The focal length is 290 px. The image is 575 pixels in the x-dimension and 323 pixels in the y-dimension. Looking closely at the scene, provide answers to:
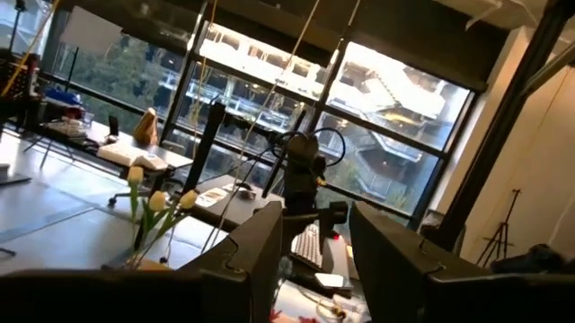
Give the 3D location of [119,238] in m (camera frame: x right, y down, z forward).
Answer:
(-1.371, 0.595, 2.323)

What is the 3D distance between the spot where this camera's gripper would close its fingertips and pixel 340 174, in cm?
362.3

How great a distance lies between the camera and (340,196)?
12.251 ft

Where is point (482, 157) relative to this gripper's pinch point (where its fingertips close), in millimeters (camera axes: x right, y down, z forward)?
(419, -35, 532)

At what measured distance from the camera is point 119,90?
3.466 meters

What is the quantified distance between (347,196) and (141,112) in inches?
107.70

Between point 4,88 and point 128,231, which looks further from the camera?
point 128,231

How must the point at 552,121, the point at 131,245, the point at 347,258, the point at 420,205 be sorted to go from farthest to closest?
the point at 420,205 → the point at 552,121 → the point at 131,245 → the point at 347,258

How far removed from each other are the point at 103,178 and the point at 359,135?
3.010 meters

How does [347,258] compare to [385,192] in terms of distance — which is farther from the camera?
[385,192]

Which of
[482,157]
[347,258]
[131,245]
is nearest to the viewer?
[482,157]

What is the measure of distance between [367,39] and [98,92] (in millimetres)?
3241

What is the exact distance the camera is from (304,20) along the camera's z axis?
3263 millimetres

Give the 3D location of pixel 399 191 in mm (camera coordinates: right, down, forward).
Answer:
(1393, 347, 3708)

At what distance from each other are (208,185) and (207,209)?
0.300m

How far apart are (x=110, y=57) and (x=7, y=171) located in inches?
64.60

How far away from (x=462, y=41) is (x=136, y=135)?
3.614 metres

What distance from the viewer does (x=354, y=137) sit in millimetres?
3615

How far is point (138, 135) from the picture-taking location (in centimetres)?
263.7

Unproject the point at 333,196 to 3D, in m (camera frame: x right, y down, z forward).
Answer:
(0.558, 0.406, 3.738)

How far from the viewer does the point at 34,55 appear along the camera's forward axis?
1.789 meters

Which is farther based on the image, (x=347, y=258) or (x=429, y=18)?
(x=429, y=18)

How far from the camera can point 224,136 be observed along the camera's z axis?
11.347 ft

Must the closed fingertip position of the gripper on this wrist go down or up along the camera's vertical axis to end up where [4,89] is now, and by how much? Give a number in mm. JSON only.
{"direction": "up", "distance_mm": 468}

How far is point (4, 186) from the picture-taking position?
7.766 ft

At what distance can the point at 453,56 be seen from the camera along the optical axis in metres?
3.311

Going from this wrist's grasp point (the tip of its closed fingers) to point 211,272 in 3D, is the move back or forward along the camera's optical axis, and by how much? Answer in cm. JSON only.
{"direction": "back", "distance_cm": 5.2}
